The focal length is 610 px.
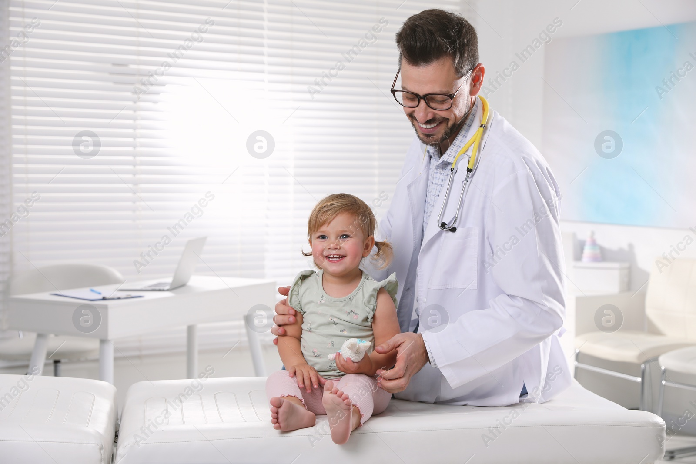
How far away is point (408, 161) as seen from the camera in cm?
184

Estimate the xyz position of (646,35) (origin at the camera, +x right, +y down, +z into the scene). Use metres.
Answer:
(1.62, -1.07, 3.33)

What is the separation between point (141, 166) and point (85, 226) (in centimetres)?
45

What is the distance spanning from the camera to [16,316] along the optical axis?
2.45 meters

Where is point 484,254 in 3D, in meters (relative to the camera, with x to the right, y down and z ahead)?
(0.33, 0.05, 1.47)

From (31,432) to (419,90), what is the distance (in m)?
1.13

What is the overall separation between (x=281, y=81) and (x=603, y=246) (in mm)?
2172

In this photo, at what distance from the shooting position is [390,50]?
13.5 ft

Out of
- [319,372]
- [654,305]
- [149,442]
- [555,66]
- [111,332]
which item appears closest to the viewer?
[149,442]

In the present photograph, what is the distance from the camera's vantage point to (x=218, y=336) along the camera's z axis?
12.1 feet

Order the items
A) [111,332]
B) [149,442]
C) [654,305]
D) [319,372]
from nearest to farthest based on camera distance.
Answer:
1. [149,442]
2. [319,372]
3. [111,332]
4. [654,305]

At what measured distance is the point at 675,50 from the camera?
3.19 meters

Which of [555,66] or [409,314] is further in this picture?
[555,66]

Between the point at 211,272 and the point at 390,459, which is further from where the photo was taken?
the point at 211,272

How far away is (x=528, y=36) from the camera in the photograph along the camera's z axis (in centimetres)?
405

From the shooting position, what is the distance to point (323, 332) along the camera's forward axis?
151 cm

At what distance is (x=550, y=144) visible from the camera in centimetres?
393

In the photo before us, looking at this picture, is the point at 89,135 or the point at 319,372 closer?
the point at 319,372

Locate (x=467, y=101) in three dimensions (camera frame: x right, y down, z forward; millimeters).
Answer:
(303, -331, 1557)

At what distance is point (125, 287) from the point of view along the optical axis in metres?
2.75

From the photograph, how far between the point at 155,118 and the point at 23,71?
711 mm

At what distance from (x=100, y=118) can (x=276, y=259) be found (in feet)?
4.26

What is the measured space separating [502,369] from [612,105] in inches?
101
